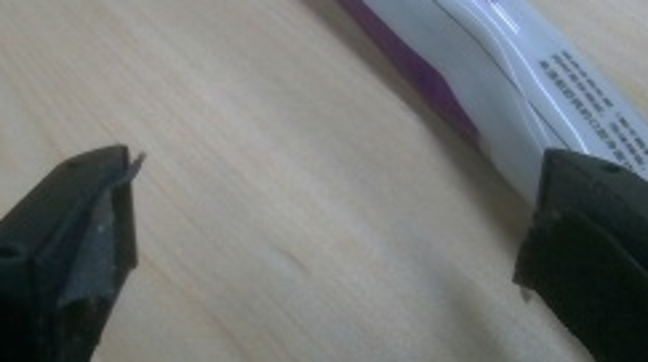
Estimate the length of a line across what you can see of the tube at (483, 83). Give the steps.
True size: about 3.1 cm
Edge pixels: (448, 119), (546, 21)
Size in the image = sqrt((546 - 448)^2 + (119 - 21)^2) = 139 px
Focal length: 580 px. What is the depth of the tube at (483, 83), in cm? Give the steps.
Distance = focal length * true size / size in the image = 580 * 3.1 / 139 = 12.9 cm
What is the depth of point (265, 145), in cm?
14.5
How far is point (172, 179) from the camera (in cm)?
14.1
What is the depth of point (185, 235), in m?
0.134
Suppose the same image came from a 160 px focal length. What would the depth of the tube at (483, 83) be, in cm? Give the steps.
Distance = focal length * true size / size in the image = 160 * 3.1 / 139 = 3.6 cm
